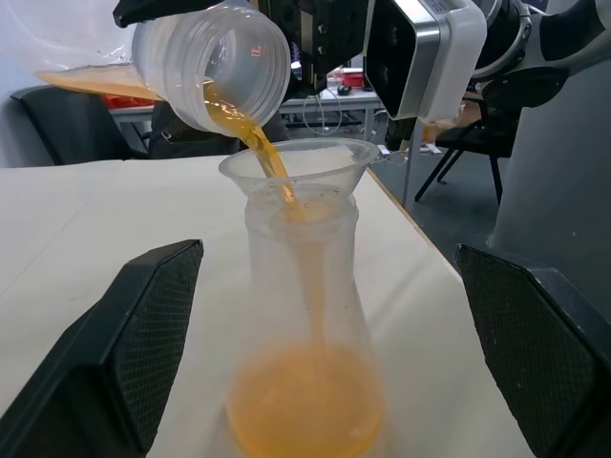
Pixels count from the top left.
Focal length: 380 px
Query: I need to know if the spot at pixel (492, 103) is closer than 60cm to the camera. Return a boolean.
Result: true
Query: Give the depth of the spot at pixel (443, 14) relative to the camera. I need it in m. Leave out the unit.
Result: 0.122
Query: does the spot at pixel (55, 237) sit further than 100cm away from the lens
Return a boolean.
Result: false
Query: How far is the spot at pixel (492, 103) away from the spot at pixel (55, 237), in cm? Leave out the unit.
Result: 53.6
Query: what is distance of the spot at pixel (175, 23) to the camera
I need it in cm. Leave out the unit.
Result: 14.1
